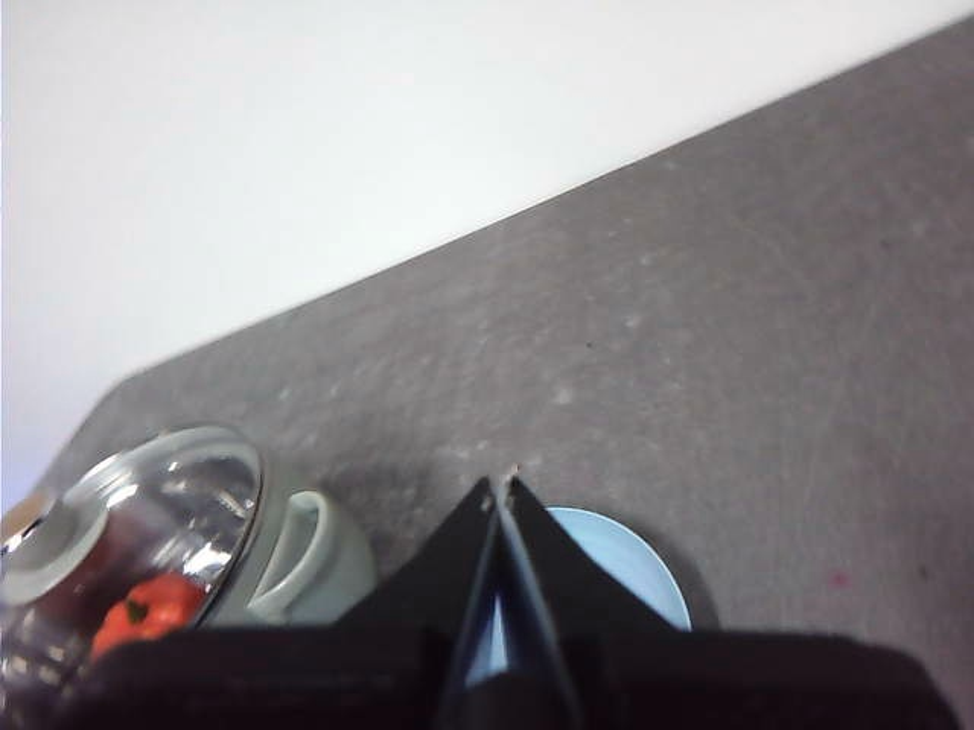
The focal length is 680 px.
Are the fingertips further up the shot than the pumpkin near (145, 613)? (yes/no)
Yes
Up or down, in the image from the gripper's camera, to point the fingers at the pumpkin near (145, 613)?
down
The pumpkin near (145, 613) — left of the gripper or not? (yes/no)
Yes
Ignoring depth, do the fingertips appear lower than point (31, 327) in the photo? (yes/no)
Yes
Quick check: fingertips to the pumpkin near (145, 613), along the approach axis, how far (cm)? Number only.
22.1
